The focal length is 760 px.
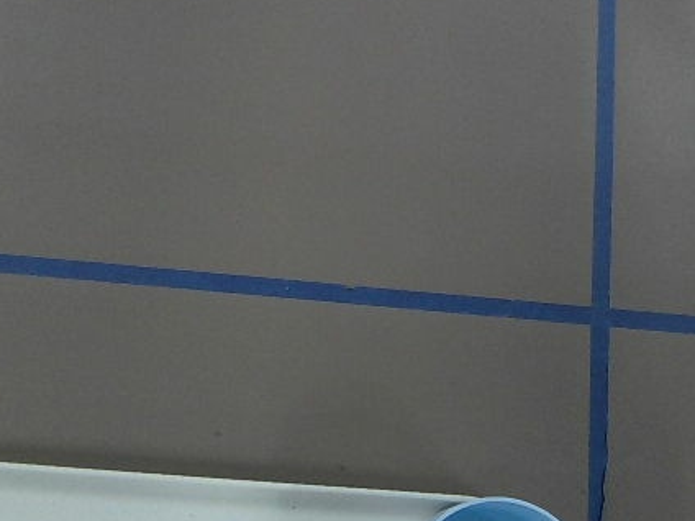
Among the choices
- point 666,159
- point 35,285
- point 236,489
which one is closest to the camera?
point 236,489

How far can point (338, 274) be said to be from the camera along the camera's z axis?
40.2 centimetres

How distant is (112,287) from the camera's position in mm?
397

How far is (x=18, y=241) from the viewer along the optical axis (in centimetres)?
40.2

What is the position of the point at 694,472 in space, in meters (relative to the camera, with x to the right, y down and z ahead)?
(0.178, 0.109, 0.382)

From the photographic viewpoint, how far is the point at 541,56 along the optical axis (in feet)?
1.43

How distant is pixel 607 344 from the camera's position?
1.302 ft

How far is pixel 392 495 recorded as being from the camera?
360mm

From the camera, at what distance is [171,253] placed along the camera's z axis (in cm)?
40.3

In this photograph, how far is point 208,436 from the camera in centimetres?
38.0

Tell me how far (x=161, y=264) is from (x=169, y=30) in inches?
5.29

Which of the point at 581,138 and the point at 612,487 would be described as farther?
the point at 581,138

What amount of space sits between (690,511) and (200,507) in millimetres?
246

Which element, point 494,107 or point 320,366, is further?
point 494,107

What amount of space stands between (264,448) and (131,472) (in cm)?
6.6

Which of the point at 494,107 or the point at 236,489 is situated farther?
the point at 494,107

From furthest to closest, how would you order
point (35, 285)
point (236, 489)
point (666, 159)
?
point (666, 159) > point (35, 285) > point (236, 489)

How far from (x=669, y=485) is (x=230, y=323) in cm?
24.0

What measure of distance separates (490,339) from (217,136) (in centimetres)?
18.3

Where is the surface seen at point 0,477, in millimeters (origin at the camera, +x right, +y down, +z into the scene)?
(-167, 105, 368)

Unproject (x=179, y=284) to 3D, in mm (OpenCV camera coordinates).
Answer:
(-87, 12, 399)

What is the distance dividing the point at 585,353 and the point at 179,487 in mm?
218

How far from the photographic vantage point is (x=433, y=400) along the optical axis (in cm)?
38.7
